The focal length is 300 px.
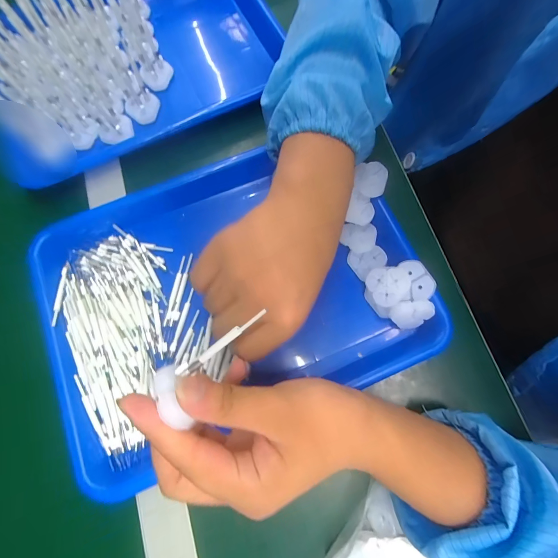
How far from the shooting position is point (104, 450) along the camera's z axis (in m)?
0.248

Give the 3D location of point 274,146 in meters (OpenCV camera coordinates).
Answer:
(-0.004, -0.114, 0.256)

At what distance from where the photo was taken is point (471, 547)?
17.5 centimetres

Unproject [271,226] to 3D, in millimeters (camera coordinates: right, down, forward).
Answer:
(-5, -36, 205)

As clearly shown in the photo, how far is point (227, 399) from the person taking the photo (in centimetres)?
16.6

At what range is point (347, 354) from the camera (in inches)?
11.14

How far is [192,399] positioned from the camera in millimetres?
159

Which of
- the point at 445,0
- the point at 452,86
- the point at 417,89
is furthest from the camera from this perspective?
the point at 417,89

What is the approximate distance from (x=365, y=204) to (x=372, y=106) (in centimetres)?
8.3

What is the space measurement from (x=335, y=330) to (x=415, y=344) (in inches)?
2.87

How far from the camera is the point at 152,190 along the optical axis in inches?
11.61

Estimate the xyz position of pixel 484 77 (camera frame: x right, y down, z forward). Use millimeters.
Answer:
(172, -169, 250)

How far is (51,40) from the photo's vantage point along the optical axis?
346 mm

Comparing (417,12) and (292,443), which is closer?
(292,443)

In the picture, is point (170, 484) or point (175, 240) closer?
point (170, 484)

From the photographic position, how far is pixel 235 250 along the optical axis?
20.2 centimetres

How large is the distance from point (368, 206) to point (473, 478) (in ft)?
0.734

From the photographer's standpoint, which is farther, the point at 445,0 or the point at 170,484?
the point at 445,0

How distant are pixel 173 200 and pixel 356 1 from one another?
0.730ft

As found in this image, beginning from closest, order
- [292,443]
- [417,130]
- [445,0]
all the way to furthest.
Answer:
[292,443], [445,0], [417,130]

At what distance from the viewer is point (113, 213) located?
0.297 m

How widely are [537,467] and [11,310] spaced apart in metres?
1.095

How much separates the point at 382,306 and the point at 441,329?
5.2 centimetres
